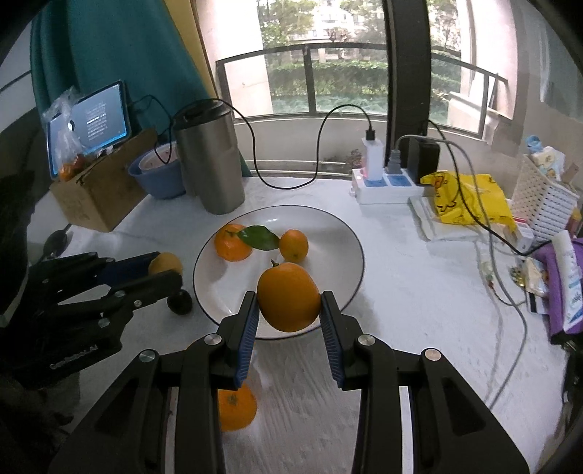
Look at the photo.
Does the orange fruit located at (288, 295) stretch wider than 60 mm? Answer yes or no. no
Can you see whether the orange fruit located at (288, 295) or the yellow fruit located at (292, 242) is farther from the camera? yellow fruit
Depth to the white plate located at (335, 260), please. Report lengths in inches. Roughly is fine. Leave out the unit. 9
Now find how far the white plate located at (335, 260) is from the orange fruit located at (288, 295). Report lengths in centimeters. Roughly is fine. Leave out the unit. 14
